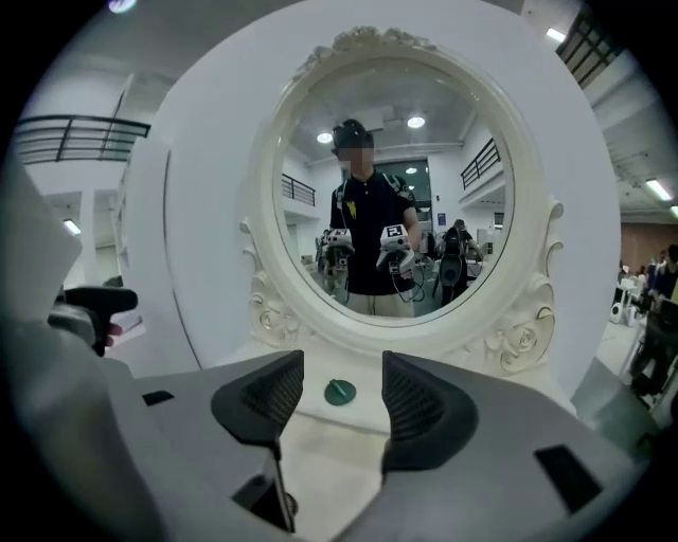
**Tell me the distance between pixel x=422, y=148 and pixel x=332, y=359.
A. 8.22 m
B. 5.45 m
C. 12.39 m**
B.

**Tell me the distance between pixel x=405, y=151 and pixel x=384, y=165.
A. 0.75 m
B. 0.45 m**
A.

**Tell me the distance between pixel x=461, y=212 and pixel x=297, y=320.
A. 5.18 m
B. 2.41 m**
A.

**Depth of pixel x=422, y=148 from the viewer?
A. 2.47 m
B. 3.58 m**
B.

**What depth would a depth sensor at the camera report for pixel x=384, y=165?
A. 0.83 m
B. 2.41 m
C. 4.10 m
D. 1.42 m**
C.

